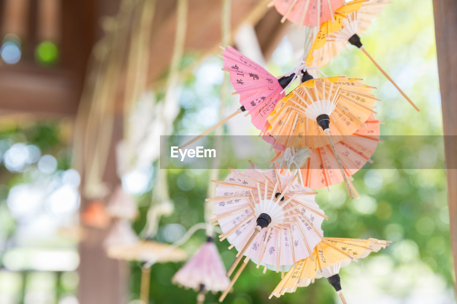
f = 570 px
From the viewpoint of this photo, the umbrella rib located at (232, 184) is 0.451 m away.
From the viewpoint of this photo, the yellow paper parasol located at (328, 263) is 0.436 m away.
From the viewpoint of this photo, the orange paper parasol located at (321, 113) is 0.444 m away.
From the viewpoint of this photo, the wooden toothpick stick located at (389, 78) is 0.483 m away.
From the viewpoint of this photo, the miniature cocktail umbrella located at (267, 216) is 0.425 m away.
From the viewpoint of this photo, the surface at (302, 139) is 0.487 m away.
